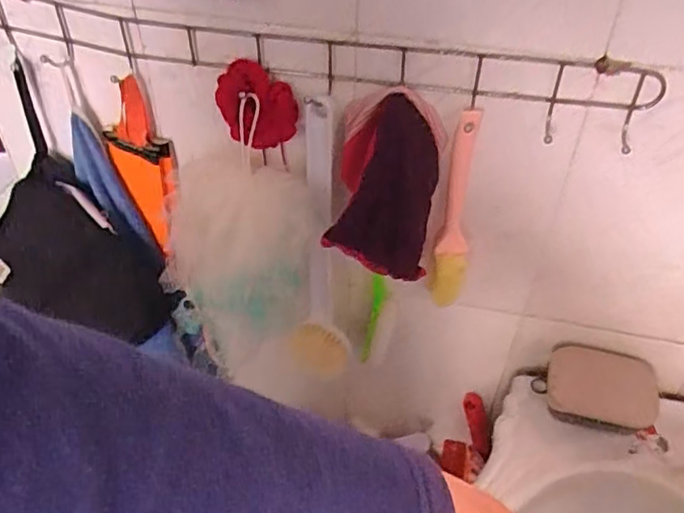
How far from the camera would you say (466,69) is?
0.478 meters

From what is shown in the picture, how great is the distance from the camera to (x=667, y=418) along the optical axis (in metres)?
0.669

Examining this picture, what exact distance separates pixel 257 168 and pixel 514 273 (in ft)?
0.921

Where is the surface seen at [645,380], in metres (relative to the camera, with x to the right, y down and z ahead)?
(0.319, 0.131, 0.627)

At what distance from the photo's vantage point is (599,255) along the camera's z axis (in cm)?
59.0

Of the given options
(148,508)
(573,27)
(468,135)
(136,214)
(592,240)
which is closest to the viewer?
(148,508)

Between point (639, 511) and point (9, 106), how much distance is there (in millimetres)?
761

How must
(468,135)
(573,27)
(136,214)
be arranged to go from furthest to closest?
(136,214)
(468,135)
(573,27)

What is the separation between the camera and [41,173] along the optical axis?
0.614 metres

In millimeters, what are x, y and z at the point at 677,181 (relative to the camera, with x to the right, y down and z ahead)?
(292, -65, 521)

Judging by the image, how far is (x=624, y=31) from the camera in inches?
17.53

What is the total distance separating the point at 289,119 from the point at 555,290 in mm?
327

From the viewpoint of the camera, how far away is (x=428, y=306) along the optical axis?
26.89 inches

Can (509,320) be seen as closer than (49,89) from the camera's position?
No

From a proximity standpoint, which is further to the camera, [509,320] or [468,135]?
[509,320]

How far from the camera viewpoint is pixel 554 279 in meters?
0.619

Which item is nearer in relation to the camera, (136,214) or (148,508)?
(148,508)

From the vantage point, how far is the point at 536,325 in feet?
2.161

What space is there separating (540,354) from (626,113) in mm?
304

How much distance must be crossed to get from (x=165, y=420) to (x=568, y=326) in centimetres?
56.8

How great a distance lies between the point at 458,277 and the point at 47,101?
1.418ft

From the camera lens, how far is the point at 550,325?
0.656 meters

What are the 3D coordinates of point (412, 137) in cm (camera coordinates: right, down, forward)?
(5.9, -9.9, 50.5)
